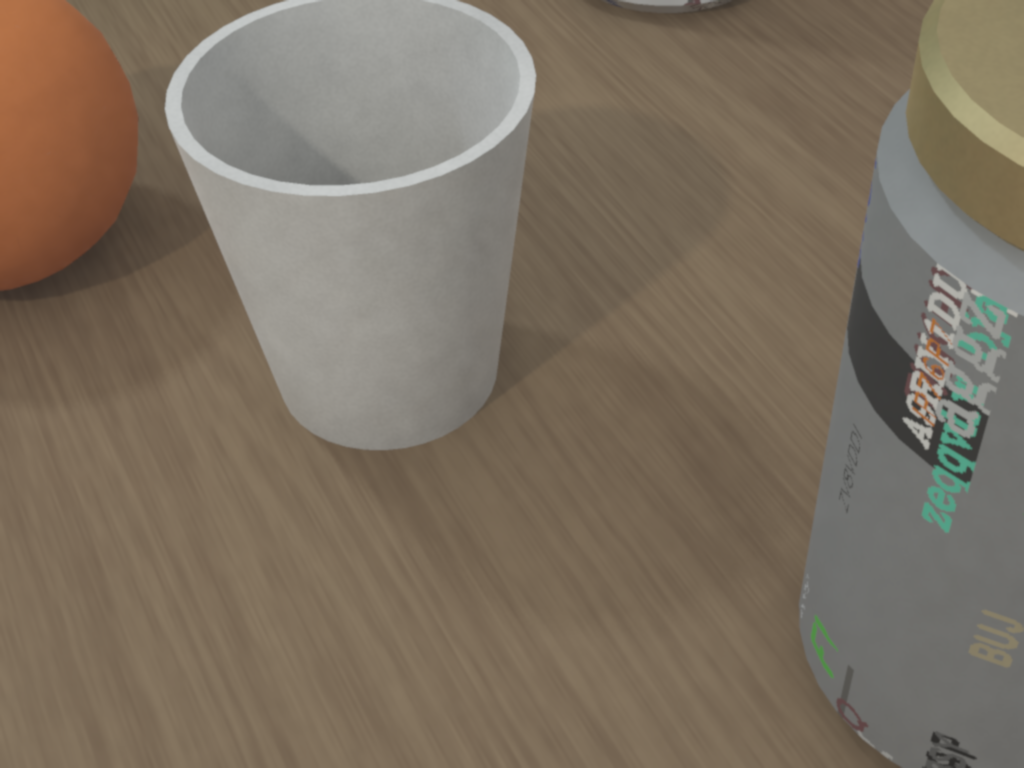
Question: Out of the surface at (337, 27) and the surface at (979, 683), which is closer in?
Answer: the surface at (979, 683)

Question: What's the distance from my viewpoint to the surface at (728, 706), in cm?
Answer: 27.0 centimetres

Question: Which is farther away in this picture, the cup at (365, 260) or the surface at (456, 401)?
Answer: the surface at (456, 401)

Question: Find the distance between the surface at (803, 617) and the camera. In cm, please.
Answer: 27.0 centimetres

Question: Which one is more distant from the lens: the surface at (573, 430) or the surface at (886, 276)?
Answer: the surface at (573, 430)

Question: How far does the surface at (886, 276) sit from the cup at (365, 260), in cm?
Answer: 10.5 centimetres

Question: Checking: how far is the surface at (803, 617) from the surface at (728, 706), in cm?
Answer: 2.2 centimetres

